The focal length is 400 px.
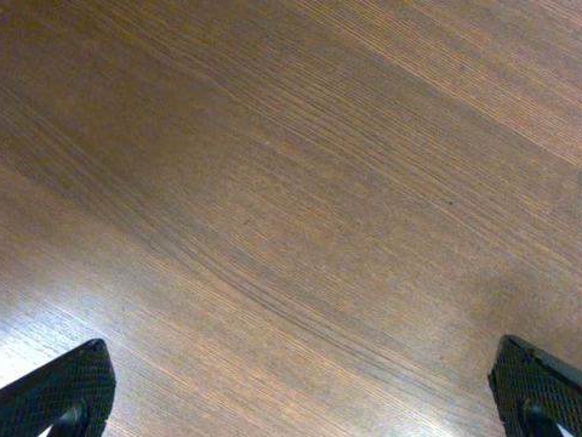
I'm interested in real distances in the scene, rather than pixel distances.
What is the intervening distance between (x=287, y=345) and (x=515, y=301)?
22.5cm

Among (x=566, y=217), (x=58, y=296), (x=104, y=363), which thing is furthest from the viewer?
(x=58, y=296)

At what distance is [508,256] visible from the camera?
1.217 feet

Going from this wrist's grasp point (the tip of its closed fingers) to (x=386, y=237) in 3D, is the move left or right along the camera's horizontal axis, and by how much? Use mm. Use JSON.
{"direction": "right", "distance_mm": 90}

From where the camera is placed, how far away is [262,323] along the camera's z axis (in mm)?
389

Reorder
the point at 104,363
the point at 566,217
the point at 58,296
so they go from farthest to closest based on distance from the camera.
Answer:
the point at 58,296, the point at 566,217, the point at 104,363

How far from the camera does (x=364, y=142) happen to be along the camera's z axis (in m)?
0.383

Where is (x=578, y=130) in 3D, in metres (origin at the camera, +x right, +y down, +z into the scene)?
(0.279, -0.085, 0.366)

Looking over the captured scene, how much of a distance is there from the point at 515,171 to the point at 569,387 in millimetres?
356

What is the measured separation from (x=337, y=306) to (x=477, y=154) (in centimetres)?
20.0

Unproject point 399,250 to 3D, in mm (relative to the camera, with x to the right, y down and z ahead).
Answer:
(106, 31, 379)

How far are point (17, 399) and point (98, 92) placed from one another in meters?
0.401

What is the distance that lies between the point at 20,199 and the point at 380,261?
1.214ft

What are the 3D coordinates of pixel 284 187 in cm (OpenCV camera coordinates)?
(-0.6, -3.0, 38.9)

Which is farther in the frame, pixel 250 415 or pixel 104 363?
pixel 250 415

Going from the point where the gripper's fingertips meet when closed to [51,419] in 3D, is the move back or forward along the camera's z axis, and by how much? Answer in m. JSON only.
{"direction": "back", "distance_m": 0.020}

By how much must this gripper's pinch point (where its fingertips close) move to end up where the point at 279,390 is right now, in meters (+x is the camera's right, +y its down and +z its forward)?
(-0.014, 0.135, 0.292)

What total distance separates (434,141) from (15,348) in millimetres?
471

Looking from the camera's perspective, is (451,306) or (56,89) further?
(56,89)

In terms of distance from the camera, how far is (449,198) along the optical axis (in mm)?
376

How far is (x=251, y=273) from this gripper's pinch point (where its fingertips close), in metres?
0.299

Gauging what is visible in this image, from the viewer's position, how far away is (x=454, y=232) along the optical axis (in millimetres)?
375

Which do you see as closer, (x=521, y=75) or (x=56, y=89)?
(x=521, y=75)

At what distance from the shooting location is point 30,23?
1.350ft

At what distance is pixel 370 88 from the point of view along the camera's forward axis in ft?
1.256

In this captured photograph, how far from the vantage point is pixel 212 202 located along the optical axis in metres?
0.394

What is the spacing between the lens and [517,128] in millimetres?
371
